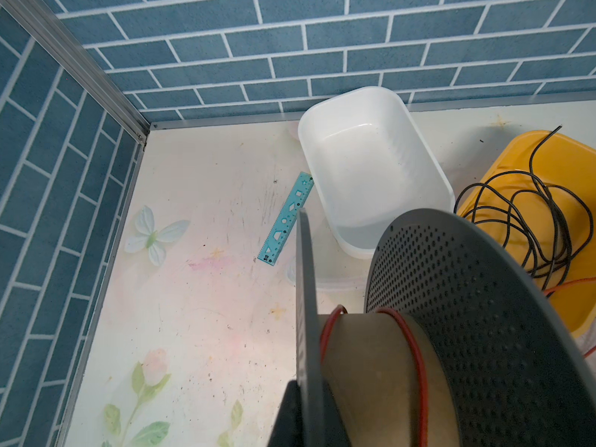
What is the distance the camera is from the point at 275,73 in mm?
465

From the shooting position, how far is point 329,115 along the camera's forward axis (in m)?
0.428

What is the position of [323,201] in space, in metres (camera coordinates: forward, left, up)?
(0.344, -0.035, 0.026)

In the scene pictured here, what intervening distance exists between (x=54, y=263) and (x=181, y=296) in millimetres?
203

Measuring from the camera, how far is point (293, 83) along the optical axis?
0.478 m

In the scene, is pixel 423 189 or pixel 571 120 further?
pixel 571 120

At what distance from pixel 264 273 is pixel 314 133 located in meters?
0.231

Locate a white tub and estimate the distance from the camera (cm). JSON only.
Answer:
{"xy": [415, 155], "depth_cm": 37.7}

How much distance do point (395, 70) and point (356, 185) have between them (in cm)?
19.7

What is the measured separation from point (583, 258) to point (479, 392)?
38.4cm

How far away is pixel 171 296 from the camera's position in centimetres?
39.8

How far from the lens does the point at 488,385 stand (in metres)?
0.078

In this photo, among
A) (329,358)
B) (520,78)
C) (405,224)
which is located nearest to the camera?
(329,358)

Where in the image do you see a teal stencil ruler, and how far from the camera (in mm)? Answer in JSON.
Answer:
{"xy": [286, 219], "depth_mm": 417}

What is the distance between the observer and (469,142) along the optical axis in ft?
1.379

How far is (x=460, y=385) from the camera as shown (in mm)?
90

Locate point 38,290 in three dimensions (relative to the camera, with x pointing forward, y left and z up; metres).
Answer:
(0.379, 0.382, -0.092)

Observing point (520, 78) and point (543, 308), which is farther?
point (520, 78)

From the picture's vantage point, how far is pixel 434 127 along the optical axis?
441 mm
